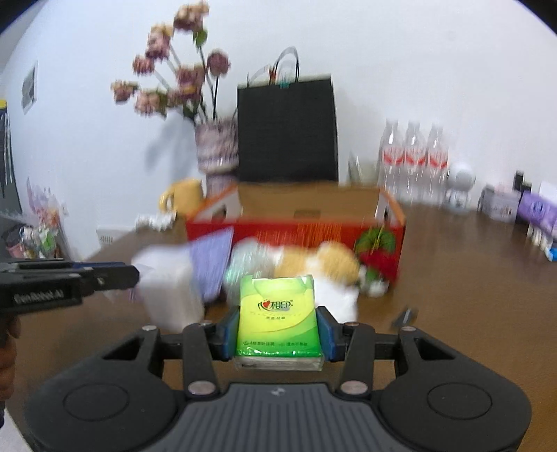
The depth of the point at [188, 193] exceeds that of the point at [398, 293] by 34.1 centimeters.
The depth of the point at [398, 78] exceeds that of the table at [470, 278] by 21.8 centimeters.
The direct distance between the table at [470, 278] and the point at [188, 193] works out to 64.6 centimeters.
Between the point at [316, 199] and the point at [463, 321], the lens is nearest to the point at [463, 321].
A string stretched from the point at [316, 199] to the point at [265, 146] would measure 20.2 centimeters.
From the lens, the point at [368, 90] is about 56.6 centimeters away.
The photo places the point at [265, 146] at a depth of 61.8 centimeters.
